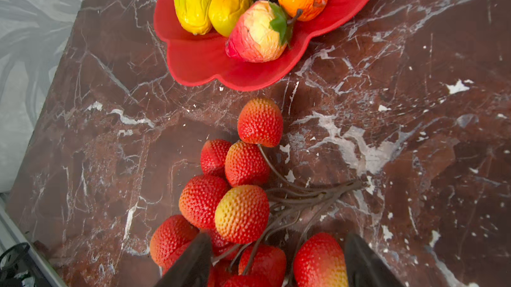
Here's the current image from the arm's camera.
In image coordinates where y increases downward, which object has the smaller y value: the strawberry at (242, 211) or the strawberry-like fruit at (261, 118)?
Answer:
the strawberry-like fruit
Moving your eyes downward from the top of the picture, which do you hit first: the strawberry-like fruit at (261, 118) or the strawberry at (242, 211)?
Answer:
the strawberry-like fruit
